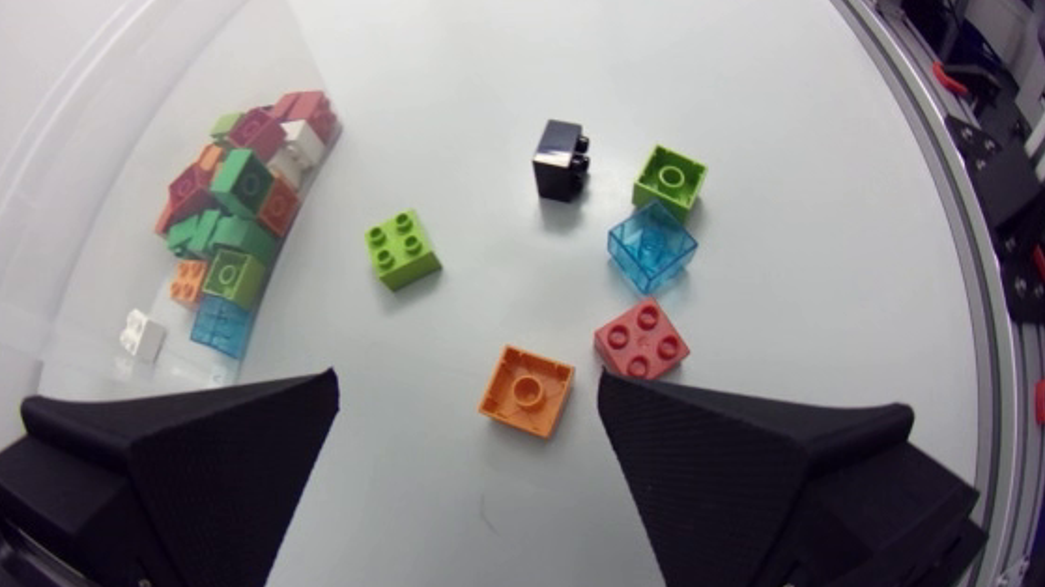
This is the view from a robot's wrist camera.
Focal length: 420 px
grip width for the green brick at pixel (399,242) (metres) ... 0.030
